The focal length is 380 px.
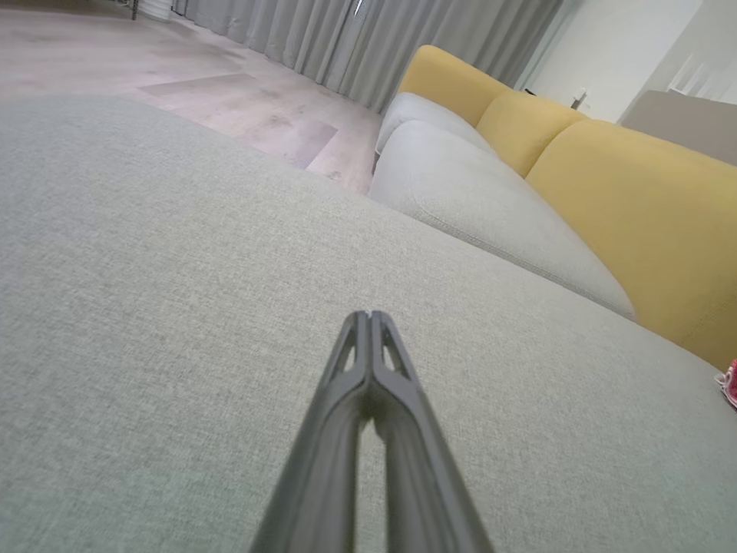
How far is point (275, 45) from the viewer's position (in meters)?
3.307

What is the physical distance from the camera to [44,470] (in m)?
0.122

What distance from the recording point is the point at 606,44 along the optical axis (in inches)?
81.35

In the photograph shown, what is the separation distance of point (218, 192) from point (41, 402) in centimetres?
20.2

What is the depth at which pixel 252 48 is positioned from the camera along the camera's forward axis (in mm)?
3315

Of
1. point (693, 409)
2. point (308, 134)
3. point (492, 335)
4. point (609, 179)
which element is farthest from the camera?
point (308, 134)

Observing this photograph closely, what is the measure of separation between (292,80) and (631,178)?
2648 mm

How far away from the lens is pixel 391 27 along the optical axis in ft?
10.427

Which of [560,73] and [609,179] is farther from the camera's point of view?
[560,73]

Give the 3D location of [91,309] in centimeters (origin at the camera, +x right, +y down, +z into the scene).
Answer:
(-13.1, 1.6, 17.3)

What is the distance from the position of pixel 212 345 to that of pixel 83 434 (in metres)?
0.064

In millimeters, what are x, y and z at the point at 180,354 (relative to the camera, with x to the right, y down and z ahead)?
(-89, 37, 175)

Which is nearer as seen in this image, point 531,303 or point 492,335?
point 492,335

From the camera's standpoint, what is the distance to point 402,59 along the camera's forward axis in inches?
129.24

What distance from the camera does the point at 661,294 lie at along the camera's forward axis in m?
0.767

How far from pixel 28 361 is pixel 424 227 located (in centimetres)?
38.2

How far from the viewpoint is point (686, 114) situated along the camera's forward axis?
133.2 centimetres

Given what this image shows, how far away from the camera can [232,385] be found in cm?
17.4

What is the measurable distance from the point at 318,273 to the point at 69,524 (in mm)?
184

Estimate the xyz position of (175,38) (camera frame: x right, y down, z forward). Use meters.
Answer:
(-1.235, -1.523, 2.393)

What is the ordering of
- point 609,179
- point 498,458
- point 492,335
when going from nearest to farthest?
1. point 498,458
2. point 492,335
3. point 609,179

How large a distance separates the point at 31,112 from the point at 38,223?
183mm

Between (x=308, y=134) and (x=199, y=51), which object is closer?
(x=308, y=134)
